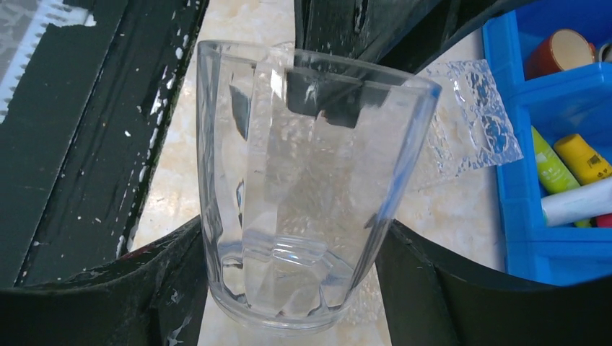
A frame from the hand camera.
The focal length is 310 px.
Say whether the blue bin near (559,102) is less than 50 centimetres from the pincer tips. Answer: yes
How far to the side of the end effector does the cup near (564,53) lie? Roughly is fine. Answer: right 0.30 metres
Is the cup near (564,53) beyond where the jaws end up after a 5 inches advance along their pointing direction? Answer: yes
